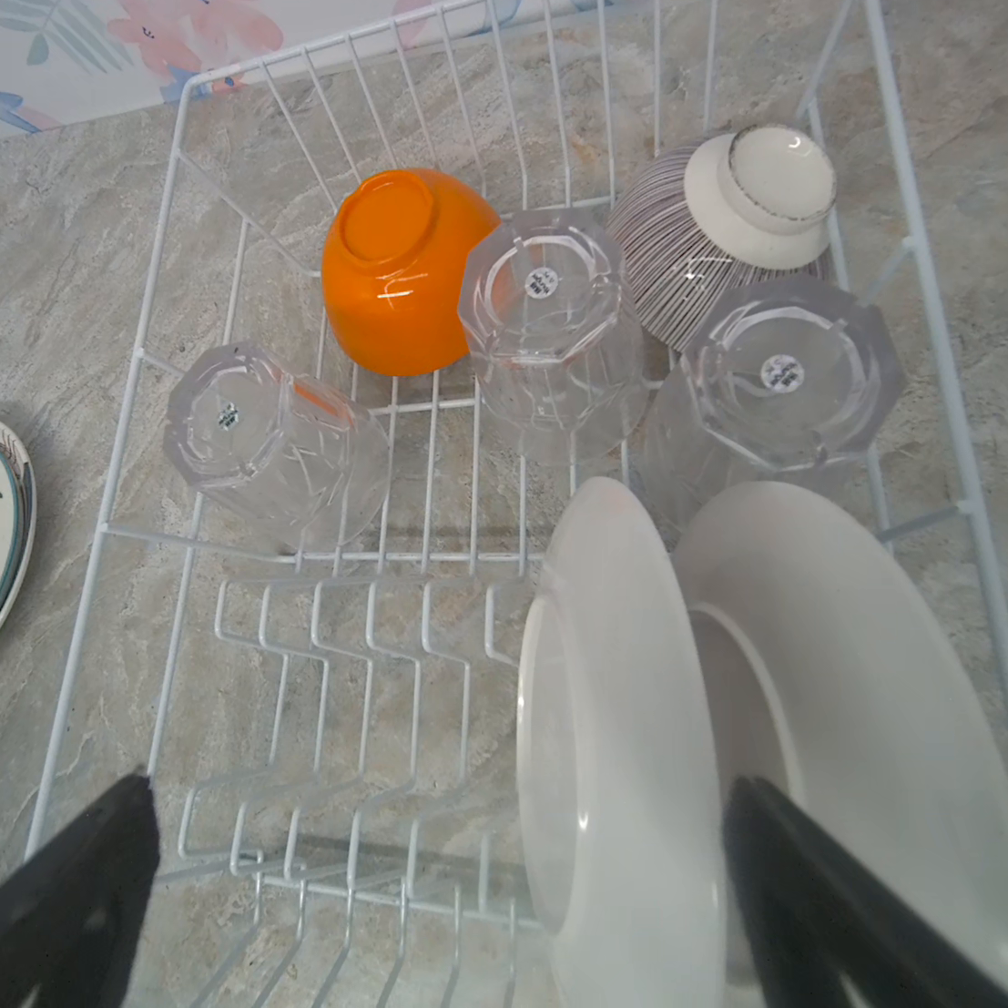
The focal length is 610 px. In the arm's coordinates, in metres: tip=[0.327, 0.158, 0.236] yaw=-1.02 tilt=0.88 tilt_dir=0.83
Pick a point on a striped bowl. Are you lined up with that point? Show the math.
Striped bowl: at (722, 218)
Where the gripper would land if lowered vertically: (578, 745)
Gap right in the picture ≈ 0.086 m
Gap up in the picture ≈ 0.199 m
Picture right, in the arm's axes = (cos(yaw), sin(yaw)) = (cos(-1.02), sin(-1.02)) = (0.523, -0.852)
Picture up, in the arm's axes = (-sin(yaw), cos(yaw)) = (0.852, 0.523)
Move = gap right × picture right + gap up × picture up = 0.086 × (0.523, -0.852) + 0.199 × (0.852, 0.523) = (0.215, 0.031) m
New position = tip + move = (0.327, 0.158) + (0.215, 0.031) = (0.542, 0.189) m
Length of the move = √(0.215² + 0.031²) = 0.217 m
Lined up (within 0.02 m)? 0.217 ≥ 0.02, so no
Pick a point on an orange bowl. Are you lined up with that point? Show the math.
Orange bowl: at (400, 276)
Where the gripper would land if lowered vertically: (578, 745)
Gap right in the picture ≈ -0.066 m
Gap up in the picture ≈ 0.211 m
Picture right, in the arm's axes = (cos(yaw), sin(yaw)) = (cos(-1.02), sin(-1.02)) = (0.523, -0.852)
Picture up, in the arm's axes = (-sin(yaw), cos(yaw)) = (0.852, 0.523)
Move = gap right × picture right + gap up × picture up = -0.066 × (0.523, -0.852) + 0.211 × (0.852, 0.523) = (0.145, 0.167) m
New position = tip + move = (0.327, 0.158) + (0.145, 0.167) = (0.472, 0.325) m
Length of the move = √(0.145² + 0.167²) = 0.221 m
Lined up (within 0.02 m)? 0.221 ≥ 0.02, so no
